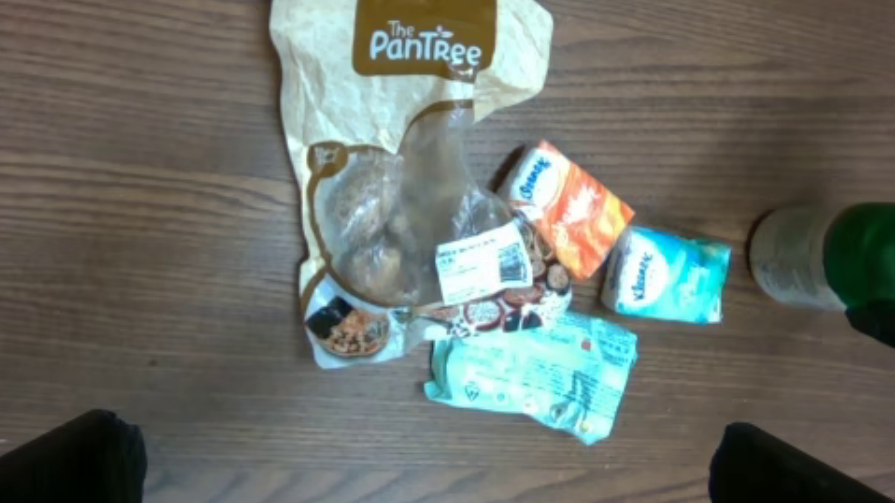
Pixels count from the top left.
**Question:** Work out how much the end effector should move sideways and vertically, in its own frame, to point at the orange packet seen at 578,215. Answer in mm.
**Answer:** right: 91mm, down: 73mm

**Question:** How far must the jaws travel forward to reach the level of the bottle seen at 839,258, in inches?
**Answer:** 9in

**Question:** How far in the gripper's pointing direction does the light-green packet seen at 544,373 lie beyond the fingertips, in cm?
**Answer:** 20cm

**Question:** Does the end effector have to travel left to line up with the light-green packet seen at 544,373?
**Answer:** no

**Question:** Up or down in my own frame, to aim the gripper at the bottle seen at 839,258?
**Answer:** down

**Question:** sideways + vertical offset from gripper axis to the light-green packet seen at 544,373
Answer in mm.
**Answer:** right: 71mm, down: 151mm

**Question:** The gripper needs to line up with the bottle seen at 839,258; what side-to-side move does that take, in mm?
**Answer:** right: 240mm

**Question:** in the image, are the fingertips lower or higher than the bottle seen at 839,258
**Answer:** lower

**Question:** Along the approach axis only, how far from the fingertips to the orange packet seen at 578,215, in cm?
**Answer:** 25cm

